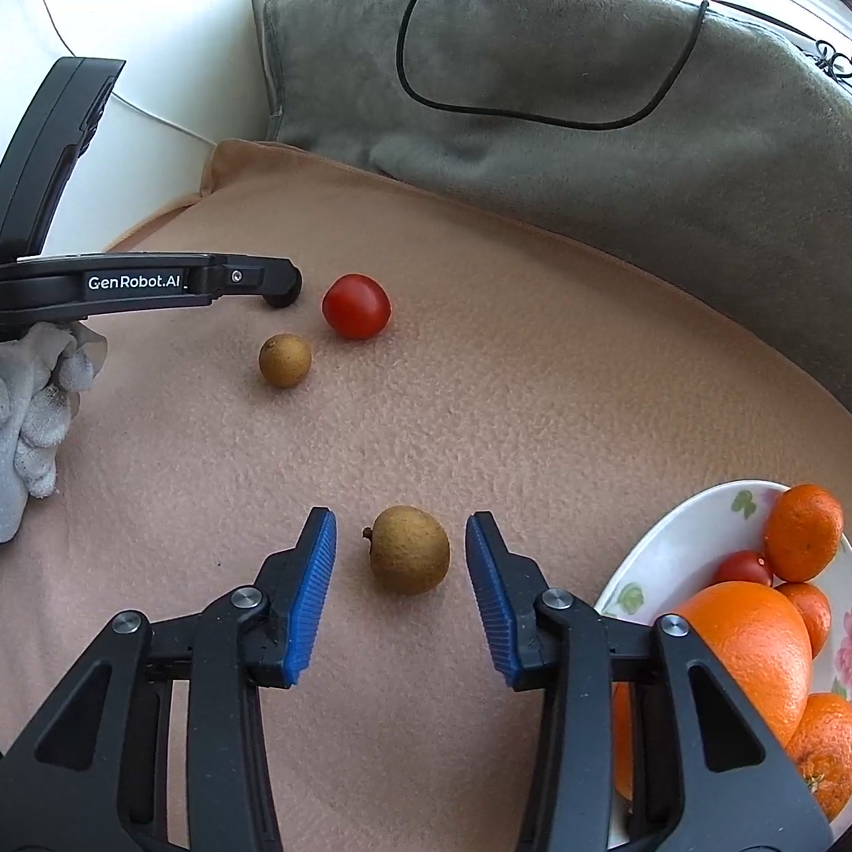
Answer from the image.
> Plotting raw top-origin pixel (x, y) centers on a standard y-up chart, which point sits nearer the chart's bottom, the cherry tomato at pixel (354, 305) or the small brown fruit at pixel (410, 542)?
Options: the small brown fruit | the cherry tomato
the cherry tomato
> Suppose a depth-based mist overlay is applied to the picture. Which of the small brown fruit at pixel (410, 542) or the cherry tomato at pixel (354, 305) would be hidden less by the mist?
Options: the cherry tomato | the small brown fruit
the small brown fruit
> Suppose the flowered bowl at pixel (675, 562) gets flicked horizontally so it leaves the picture as soon as possible. Does it go right or left?
Options: left | right
right
